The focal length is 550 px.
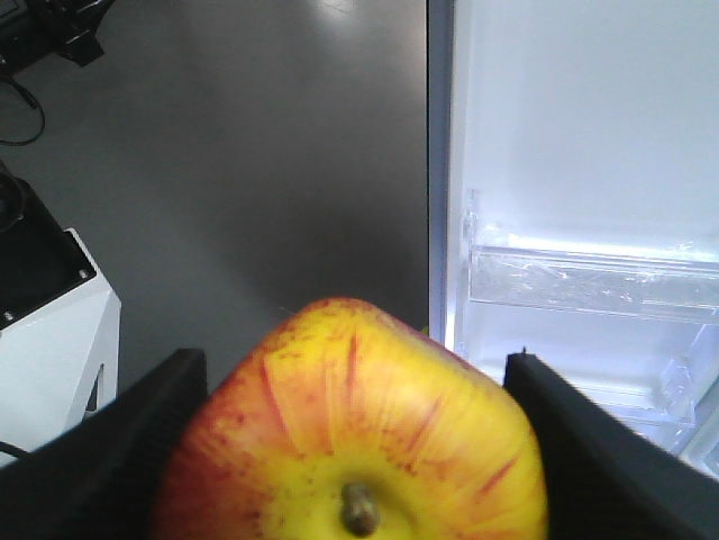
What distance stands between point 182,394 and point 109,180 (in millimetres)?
2090

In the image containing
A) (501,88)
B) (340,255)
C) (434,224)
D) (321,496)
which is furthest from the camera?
(340,255)

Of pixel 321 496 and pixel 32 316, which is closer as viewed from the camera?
pixel 321 496

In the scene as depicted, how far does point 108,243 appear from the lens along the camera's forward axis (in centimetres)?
174.3

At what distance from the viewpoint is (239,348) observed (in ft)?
4.621

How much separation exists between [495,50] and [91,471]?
1.427 feet

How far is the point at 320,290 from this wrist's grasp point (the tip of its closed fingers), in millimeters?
1384

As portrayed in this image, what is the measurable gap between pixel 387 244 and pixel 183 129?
1045 millimetres

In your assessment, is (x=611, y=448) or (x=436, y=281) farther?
(x=436, y=281)

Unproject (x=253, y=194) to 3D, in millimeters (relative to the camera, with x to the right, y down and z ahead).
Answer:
(-353, -202, 1819)

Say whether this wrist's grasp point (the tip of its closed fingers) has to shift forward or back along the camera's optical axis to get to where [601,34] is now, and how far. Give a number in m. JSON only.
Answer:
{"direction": "forward", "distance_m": 0.307}

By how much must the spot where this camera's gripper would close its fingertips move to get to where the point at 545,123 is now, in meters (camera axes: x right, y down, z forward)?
(0.161, -0.146, 0.369)

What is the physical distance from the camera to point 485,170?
1.731 feet

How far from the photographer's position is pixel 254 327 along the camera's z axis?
4.751 ft

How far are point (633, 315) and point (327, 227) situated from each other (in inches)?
46.69

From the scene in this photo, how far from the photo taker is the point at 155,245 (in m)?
1.710

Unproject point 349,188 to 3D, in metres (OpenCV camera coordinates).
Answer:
(-0.036, -0.214, 1.769)

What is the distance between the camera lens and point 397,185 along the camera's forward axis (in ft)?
5.737

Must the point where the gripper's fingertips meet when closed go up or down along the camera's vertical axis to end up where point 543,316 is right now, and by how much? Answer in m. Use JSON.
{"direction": "down", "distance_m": 0.044}

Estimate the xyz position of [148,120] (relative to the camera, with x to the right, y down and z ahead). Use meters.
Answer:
(-0.847, -0.539, 2.229)

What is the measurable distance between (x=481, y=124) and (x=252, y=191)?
142.2cm

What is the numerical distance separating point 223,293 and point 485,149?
116.2cm

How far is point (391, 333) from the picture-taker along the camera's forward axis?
0.095m

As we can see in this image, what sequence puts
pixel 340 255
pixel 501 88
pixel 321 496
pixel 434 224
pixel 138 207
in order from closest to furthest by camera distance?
pixel 321 496 < pixel 501 88 < pixel 434 224 < pixel 340 255 < pixel 138 207

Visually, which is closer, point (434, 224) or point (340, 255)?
point (434, 224)

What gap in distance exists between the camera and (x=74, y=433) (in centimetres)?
8.1

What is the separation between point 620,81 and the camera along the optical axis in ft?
1.486
